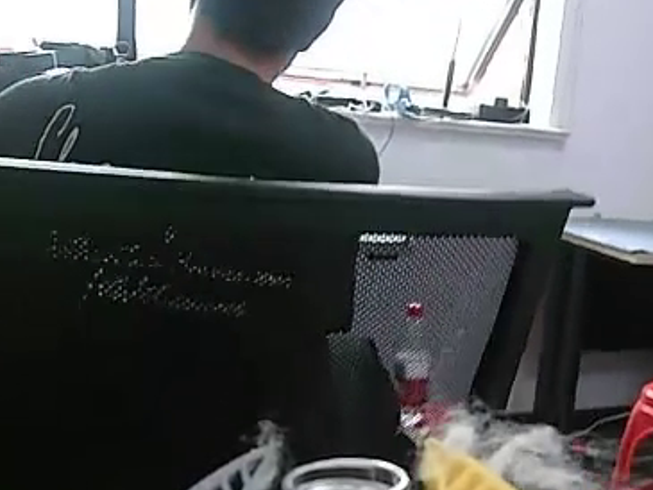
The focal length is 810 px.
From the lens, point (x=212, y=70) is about 0.77m away.
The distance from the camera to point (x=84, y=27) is 2.23m.
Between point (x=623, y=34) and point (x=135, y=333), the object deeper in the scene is point (x=623, y=34).
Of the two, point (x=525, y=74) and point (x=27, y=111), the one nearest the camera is point (x=27, y=111).
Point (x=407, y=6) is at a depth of 2.32m.
